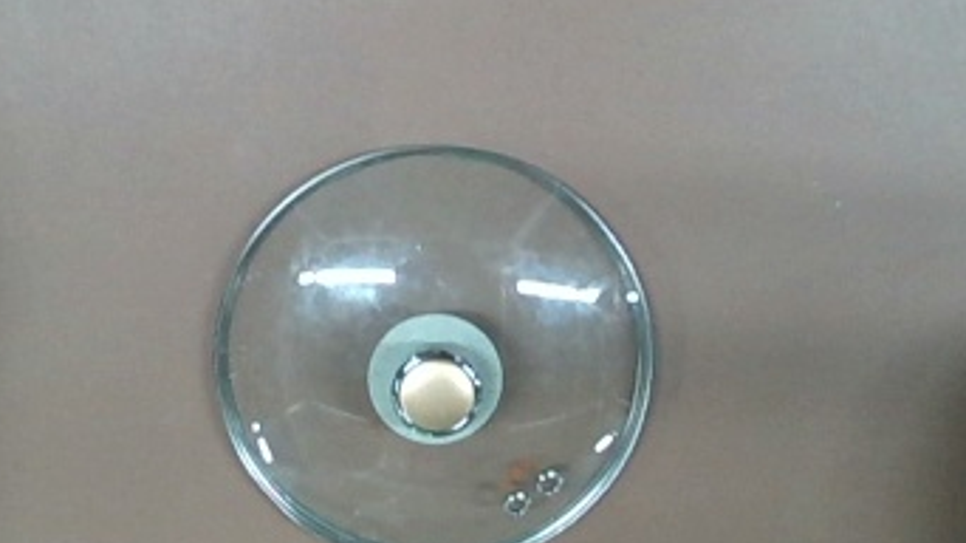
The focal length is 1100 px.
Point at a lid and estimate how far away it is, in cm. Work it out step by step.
Pixel: (433, 323)
Opposite edges: (216, 357), (653, 357)
Apparent span = 653 - 216 = 437 px
Physical span ≈ 24.2 cm
Depth = focal length * physical span / apparent span = 1100 * 24.2 / 437 = 60.9 cm
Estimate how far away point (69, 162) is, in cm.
59.9
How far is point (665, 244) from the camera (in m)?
0.596
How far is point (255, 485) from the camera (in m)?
0.621
